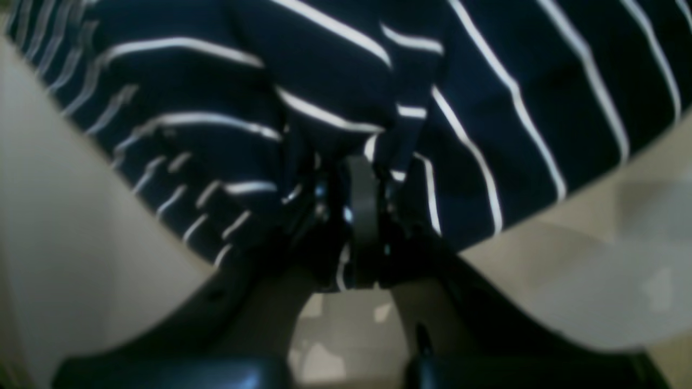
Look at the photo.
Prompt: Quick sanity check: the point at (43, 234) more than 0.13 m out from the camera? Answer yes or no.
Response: Yes.

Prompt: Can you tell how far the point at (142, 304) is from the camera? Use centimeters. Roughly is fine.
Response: That's 23 cm.

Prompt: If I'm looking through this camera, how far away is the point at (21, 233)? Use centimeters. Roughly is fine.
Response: I'd say 27 cm.

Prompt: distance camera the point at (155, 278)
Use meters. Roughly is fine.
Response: Its depth is about 0.22 m.

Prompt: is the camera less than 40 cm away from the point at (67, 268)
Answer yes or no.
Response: Yes.

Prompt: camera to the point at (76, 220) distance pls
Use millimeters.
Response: About 239 mm.

